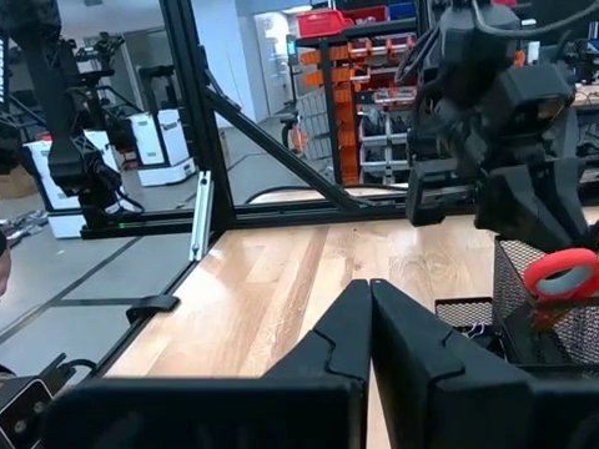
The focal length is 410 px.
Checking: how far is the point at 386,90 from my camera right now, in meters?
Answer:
2.299m
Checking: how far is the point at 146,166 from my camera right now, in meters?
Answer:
3.724m
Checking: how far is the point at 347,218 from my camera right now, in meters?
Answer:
0.651m
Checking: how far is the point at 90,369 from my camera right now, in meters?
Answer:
0.400m
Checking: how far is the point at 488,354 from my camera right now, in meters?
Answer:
0.061m
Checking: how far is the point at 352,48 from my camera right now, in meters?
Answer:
2.339m
